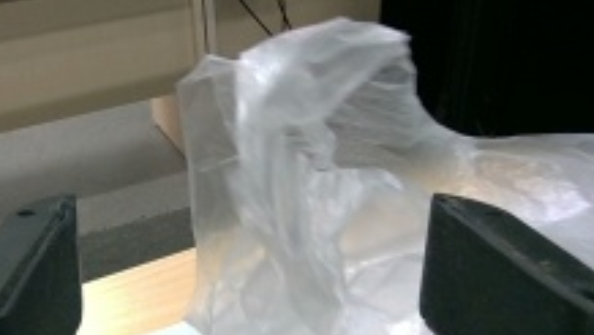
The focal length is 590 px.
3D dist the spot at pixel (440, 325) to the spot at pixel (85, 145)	2.19 metres
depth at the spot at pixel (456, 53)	1.45 metres
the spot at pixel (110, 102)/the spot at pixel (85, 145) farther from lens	The spot at pixel (85, 145)
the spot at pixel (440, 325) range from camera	0.11 metres
